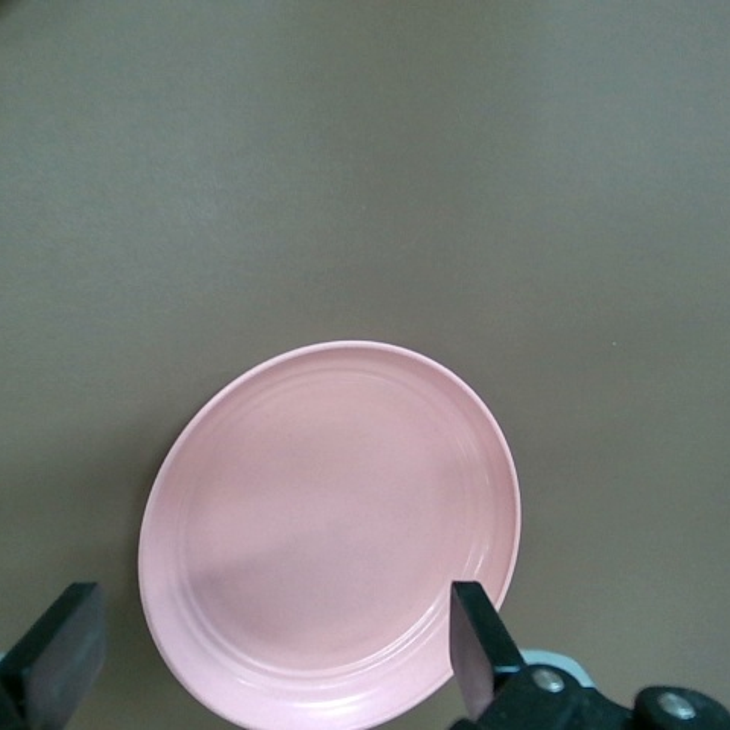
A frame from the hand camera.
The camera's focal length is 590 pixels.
<question>Along the direction of approach, how far does the pink plate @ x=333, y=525 lie ahead of the tips in mm?</question>
<answer>145 mm</answer>
<question>Compute the lateral displacement of the pink plate from the center of the fingertips. (in mm)</question>
<answer>20 mm right</answer>
